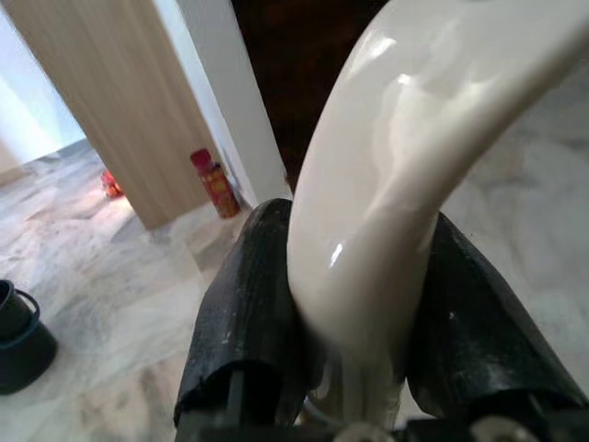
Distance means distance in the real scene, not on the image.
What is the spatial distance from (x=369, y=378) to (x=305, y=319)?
1.7 cm

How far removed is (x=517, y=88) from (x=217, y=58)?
3.632 feet

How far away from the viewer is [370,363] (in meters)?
0.063

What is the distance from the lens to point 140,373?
1.047 metres

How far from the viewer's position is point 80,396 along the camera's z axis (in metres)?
1.043

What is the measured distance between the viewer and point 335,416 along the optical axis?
70 millimetres

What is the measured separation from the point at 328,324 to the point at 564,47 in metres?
0.058

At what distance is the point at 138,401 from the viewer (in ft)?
3.214

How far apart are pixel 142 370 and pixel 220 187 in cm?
69.6

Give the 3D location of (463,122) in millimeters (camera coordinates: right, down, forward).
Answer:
(30, -16, 66)

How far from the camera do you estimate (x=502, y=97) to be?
0.207 ft

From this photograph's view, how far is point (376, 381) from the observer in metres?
0.066

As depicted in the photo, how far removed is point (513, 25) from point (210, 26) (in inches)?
43.18

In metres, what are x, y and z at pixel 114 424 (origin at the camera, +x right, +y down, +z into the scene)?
(-0.460, 0.533, 0.953)

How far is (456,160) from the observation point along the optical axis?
6.8 centimetres

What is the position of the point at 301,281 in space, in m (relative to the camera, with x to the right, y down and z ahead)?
(0.001, 0.011, 0.060)

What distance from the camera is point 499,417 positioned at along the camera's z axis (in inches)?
2.75
